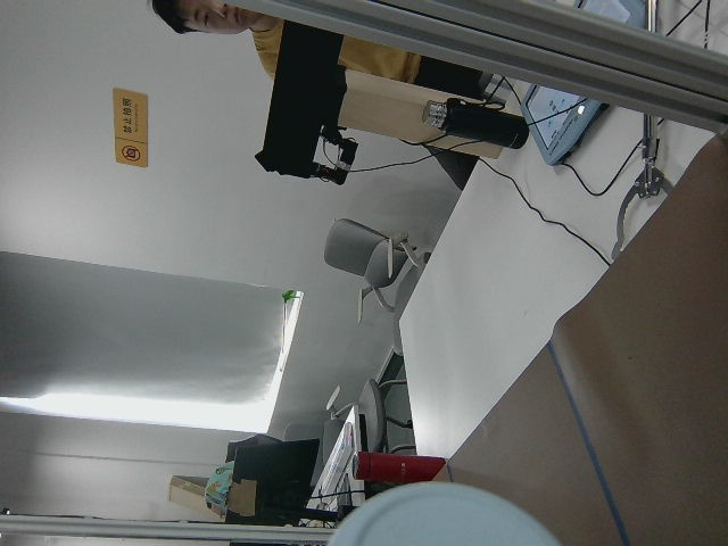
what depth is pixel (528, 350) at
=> Estimated at 101.3 centimeters.
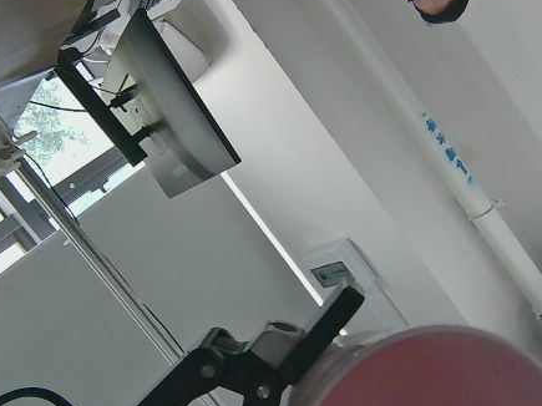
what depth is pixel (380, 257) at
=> Estimated at 264.8 centimeters.
